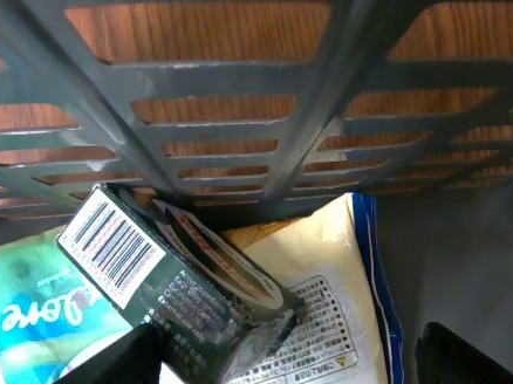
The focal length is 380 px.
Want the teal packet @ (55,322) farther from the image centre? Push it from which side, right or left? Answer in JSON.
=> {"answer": "right"}
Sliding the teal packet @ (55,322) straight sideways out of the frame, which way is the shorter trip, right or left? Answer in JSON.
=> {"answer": "left"}
